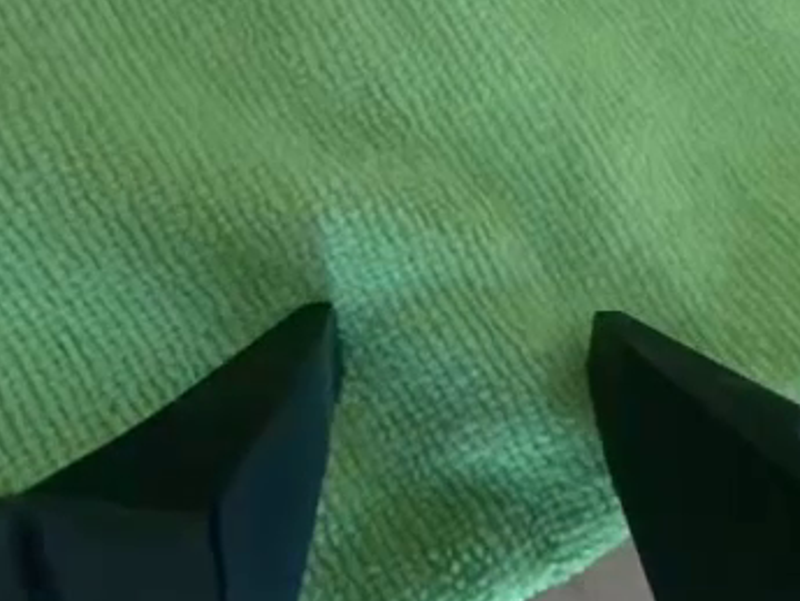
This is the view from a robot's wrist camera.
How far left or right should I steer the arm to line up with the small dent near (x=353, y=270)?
My estimate is 0.017 metres left.

